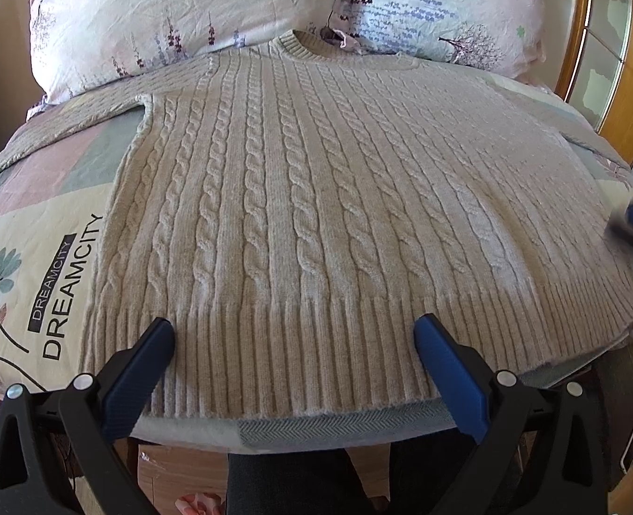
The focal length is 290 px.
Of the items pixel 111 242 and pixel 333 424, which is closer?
pixel 333 424

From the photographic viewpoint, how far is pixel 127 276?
110 mm

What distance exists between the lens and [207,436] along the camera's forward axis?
92mm

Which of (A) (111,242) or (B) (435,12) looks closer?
(A) (111,242)

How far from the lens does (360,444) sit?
98 millimetres

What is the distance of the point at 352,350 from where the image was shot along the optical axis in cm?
10.2

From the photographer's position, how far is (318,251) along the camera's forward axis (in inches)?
4.89

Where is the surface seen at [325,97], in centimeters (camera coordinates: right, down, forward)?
(0.9, -13.5, 21.9)

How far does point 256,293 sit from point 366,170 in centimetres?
9.6

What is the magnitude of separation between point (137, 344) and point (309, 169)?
0.124 meters

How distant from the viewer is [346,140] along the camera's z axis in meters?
0.178

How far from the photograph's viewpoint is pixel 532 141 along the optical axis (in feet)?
0.708

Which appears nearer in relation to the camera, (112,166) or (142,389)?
(142,389)

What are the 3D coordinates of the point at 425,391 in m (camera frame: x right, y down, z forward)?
(0.041, 0.050, 0.095)

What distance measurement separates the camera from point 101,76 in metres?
0.286

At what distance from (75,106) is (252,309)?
0.431 m

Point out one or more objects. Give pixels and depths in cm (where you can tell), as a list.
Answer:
- printed word DREAMCITY [72, 286]: 11.6 cm
- pink floral pillow [175, 4]
- bed [30, 225]
- sweater [344, 197]: 14.5 cm

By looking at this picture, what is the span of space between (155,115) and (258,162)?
0.125 metres
